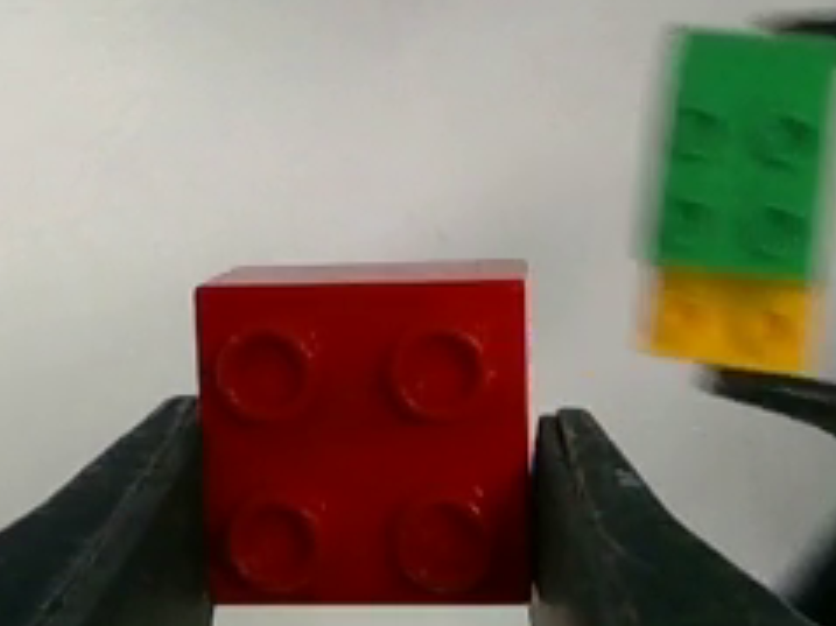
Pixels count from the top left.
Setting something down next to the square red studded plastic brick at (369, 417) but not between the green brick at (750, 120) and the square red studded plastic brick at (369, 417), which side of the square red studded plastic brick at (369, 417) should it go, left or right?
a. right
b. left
b.
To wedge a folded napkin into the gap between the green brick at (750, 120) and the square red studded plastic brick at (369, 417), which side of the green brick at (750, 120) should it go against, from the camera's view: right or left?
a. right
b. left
b.
